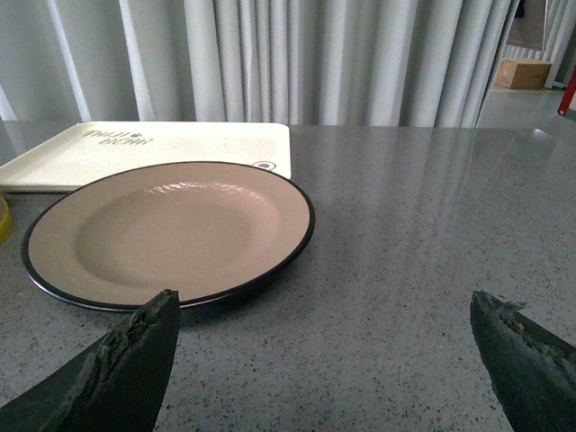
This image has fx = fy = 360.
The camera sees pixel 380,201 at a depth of 43.4cm.
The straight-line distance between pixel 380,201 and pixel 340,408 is 27.7cm.
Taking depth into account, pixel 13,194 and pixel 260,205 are 32.7cm apart.
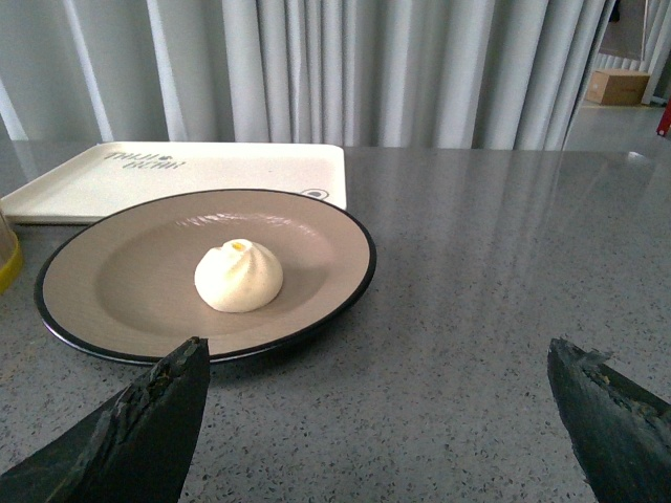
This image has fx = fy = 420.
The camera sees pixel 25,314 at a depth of 30.9cm.
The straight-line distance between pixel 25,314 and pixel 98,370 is 10.0cm.
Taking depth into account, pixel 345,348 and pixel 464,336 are 8.5cm apart.
